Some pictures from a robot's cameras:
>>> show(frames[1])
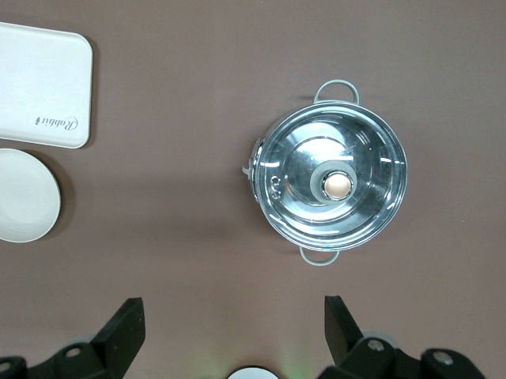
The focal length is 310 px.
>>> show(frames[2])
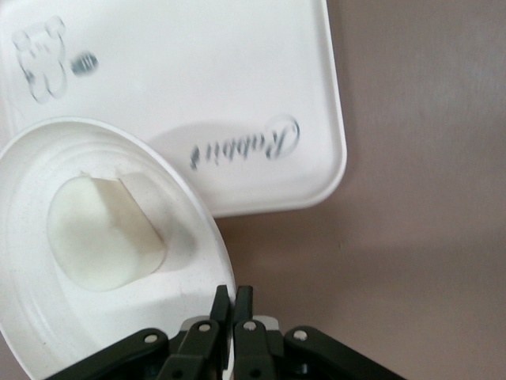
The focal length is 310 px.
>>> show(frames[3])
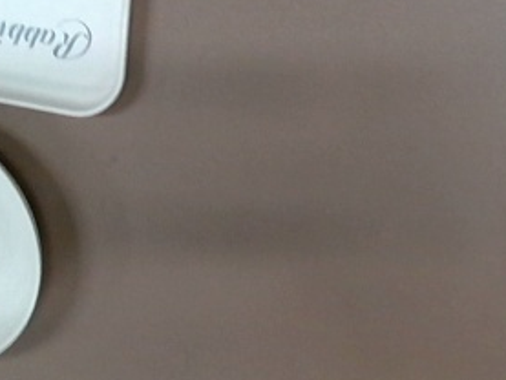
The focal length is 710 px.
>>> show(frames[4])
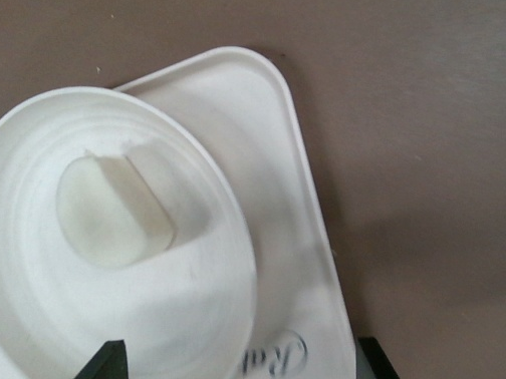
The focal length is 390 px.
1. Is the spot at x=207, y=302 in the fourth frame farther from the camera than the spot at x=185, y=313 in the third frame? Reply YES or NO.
NO
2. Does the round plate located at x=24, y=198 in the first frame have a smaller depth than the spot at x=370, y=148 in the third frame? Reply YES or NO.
NO
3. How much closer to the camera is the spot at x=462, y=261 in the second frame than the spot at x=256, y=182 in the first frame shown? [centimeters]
31.7
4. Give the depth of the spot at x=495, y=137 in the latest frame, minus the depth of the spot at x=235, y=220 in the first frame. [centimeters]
-46.4
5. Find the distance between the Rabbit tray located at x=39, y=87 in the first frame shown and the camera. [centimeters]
60.3
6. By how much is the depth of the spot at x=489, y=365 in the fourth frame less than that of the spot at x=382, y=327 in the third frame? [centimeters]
31.1
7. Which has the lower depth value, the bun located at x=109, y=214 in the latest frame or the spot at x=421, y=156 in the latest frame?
spot at x=421, y=156 in the latest frame
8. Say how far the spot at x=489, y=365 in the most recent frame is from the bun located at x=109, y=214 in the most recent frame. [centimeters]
22.0
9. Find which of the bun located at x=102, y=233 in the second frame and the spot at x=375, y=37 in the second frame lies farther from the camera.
spot at x=375, y=37 in the second frame
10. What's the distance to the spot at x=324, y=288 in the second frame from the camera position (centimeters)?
21.7
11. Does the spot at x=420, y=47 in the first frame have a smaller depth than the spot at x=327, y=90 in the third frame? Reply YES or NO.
NO
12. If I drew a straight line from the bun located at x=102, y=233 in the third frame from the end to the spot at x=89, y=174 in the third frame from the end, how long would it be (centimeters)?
3.4
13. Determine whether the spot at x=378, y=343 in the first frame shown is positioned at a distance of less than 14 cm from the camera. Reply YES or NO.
YES
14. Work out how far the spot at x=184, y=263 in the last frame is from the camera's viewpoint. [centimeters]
23.6
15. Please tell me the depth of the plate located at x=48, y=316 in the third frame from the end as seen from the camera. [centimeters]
20.0
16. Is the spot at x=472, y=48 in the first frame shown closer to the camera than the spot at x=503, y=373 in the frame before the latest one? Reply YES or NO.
NO
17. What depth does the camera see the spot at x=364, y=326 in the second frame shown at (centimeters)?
21.1
